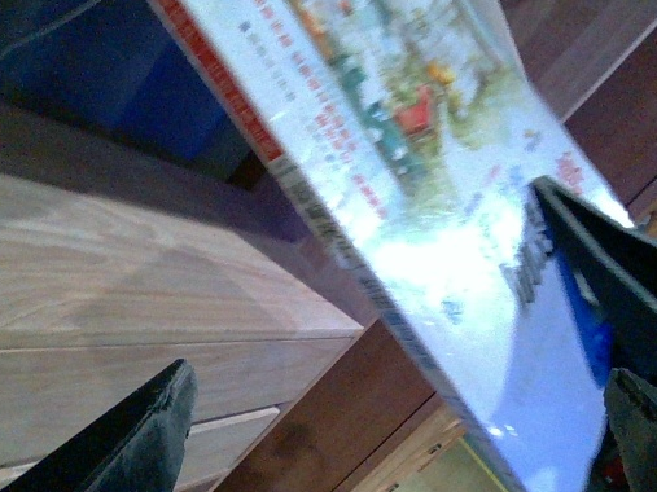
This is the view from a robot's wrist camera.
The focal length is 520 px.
> What's the as-the-crow-flies distance from pixel <46, 206> to pixel <239, 337> in millimeters? Answer in JSON.
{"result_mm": 202}
> What's the as-the-crow-flies distance from pixel <258, 355> to pixel <531, 183> in millimeters? Answer in JSON.
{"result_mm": 401}
> What's the as-the-crow-flies distance from pixel <230, 404> to pixel <179, 424> in millimeters? Answer in JSON.
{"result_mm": 553}
